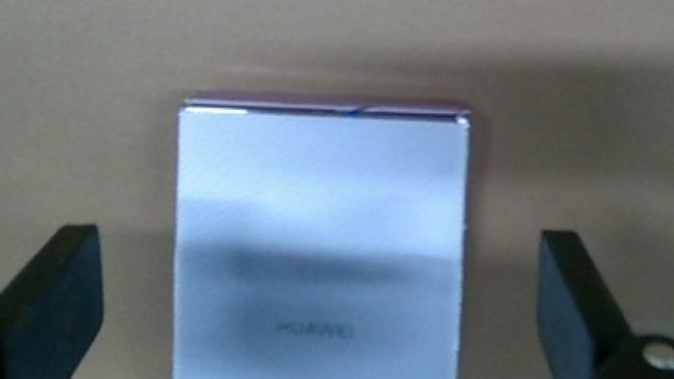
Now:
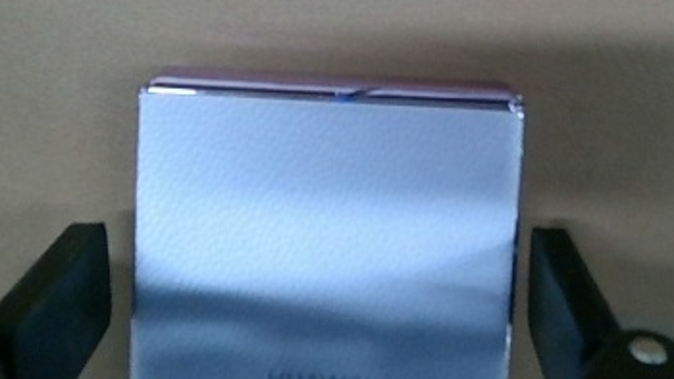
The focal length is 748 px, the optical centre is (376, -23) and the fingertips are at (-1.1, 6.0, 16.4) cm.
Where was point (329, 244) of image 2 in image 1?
[324, 223]
